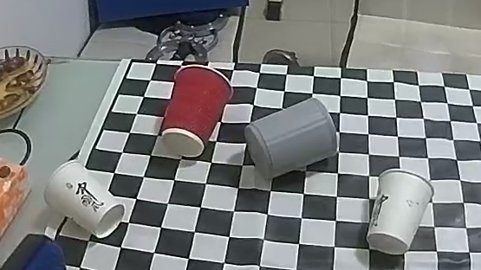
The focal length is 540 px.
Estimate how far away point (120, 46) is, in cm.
134.7
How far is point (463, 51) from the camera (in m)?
1.344
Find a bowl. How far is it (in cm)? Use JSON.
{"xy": [3, 81], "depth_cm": 80.0}
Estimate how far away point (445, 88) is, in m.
0.815
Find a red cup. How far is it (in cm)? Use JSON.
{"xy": [194, 110], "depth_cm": 69.5}
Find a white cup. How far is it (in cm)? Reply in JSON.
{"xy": [84, 196], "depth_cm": 59.2}
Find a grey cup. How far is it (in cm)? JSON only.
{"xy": [290, 137], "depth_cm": 65.3}
